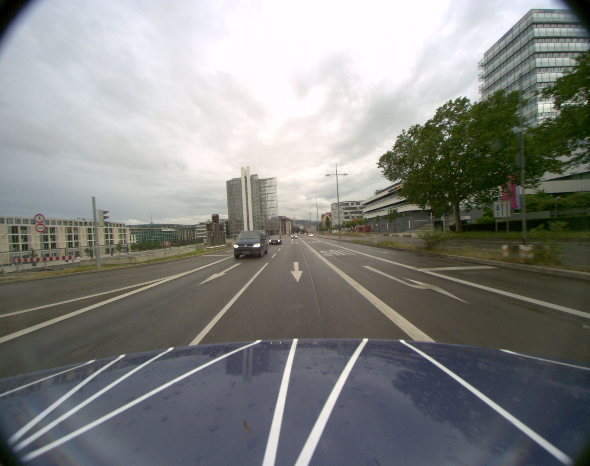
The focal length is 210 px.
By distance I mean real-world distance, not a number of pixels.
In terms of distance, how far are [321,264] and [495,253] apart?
12.2 metres

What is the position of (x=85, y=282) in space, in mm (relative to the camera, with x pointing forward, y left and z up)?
(8725, 8876, -1978)

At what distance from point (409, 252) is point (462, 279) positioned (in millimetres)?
7460

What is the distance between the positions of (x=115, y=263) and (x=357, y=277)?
1413cm

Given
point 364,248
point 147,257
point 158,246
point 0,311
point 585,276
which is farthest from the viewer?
point 158,246

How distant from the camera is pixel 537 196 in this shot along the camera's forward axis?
32.6 metres

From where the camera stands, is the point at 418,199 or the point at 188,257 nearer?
the point at 188,257

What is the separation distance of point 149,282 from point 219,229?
58.5 feet

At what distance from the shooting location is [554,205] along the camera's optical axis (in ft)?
92.0

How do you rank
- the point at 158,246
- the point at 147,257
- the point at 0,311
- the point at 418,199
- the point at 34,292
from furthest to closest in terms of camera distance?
1. the point at 418,199
2. the point at 158,246
3. the point at 147,257
4. the point at 34,292
5. the point at 0,311

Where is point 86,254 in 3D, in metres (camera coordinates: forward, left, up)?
(18.34, 18.58, -1.68)

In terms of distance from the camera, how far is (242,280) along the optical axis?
25.3 ft

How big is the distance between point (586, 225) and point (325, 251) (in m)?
24.1

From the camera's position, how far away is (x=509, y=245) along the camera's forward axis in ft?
61.1

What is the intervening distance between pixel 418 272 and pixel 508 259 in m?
2.95

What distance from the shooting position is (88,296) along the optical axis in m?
6.41

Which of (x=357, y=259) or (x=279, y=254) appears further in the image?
(x=279, y=254)

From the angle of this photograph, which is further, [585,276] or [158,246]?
[158,246]

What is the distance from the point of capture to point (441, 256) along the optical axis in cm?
1131

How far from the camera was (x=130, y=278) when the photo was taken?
9.00 meters

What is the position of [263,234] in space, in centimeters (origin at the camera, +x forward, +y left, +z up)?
(1649, 260, 10)

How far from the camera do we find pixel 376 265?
37.9 ft

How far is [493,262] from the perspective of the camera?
8.25 m
